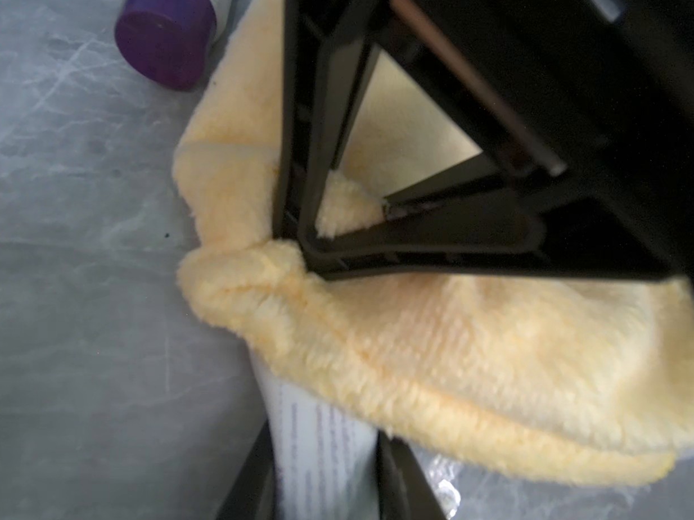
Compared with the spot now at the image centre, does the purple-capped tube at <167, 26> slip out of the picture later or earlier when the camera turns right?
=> Earlier
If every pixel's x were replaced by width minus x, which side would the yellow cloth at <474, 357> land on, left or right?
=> Left
